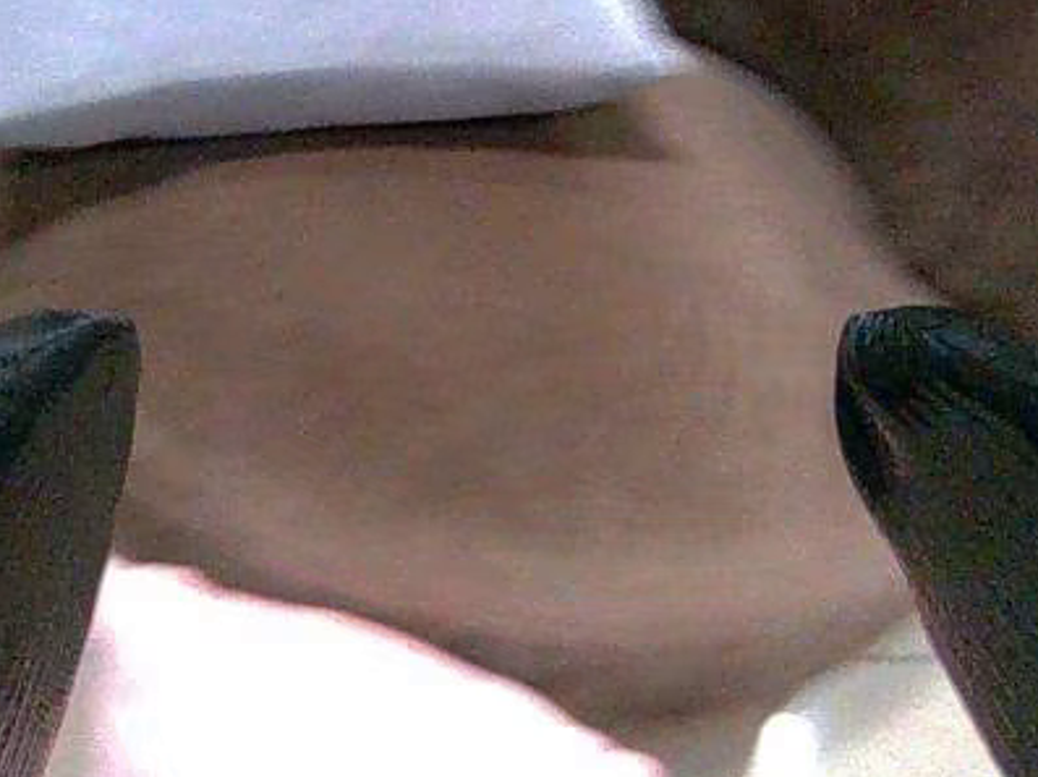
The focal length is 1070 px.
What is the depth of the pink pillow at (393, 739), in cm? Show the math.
Actual size ~ 24.5 cm
Opposite edges: (101, 729), (618, 748)
Size in the image = sqrt((618 - 101)**2 + (748 - 729)**2) = 517 px
Depth = focal length * actual size / size in the image = 1070 * 24.5 / 517 = 50.7 cm
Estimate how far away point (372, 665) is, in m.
0.502
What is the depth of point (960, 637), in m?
0.086
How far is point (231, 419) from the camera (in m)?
0.553
